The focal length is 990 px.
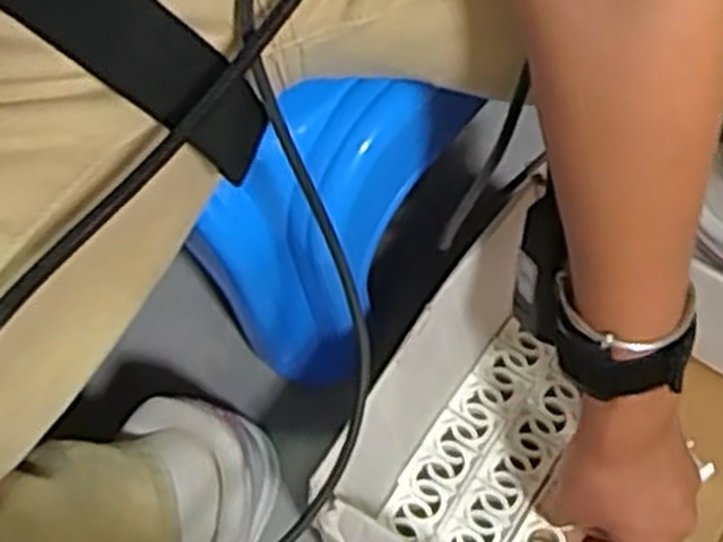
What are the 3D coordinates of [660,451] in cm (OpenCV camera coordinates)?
(14.3, 8.6, 45.7)

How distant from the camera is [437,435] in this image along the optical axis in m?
0.57

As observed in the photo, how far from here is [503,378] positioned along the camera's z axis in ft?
1.90

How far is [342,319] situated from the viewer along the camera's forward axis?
1.840 ft

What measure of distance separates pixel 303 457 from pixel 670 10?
38.2cm

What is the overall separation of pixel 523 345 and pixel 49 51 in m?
0.34

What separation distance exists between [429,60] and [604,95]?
0.11 m

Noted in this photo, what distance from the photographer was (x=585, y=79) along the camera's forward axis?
12.11 inches

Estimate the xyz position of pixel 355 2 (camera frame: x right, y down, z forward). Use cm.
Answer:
(-0.1, -9.8, 36.9)

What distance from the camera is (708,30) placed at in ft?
0.93

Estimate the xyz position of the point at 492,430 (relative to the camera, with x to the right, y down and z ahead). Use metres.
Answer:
(0.077, 0.093, 0.567)

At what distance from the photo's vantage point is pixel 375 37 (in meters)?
0.38

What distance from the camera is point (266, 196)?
0.49 metres

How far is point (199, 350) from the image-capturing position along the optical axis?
618 millimetres

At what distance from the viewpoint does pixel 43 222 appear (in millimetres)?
331
